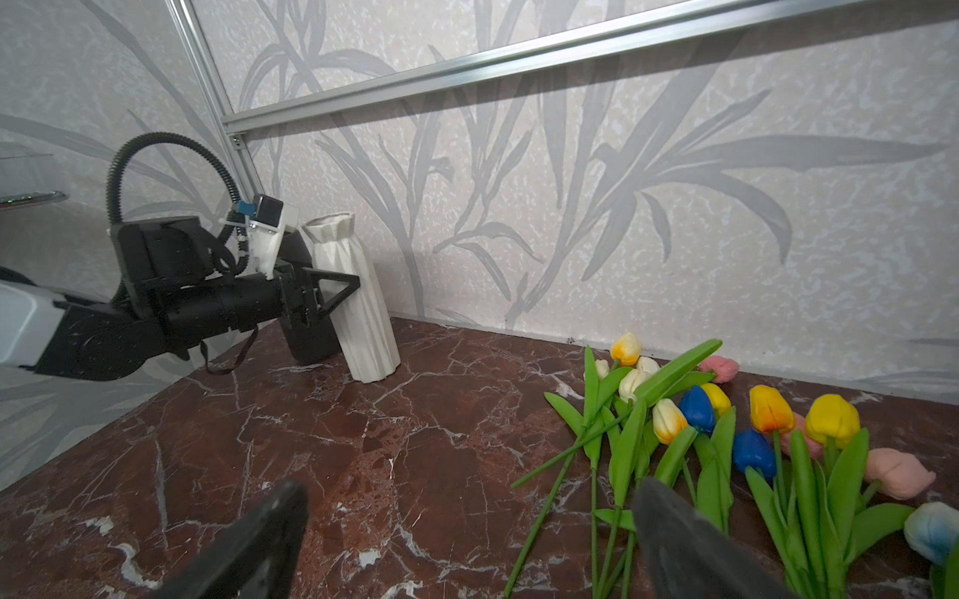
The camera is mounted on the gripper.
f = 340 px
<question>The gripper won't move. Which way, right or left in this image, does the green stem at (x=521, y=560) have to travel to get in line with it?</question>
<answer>Left.</answer>
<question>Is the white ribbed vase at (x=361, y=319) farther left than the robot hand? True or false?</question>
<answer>True.</answer>
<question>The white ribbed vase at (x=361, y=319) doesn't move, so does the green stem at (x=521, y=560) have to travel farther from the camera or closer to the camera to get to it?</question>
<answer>Farther.</answer>
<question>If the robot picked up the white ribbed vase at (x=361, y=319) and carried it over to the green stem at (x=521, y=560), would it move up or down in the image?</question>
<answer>Down.</answer>
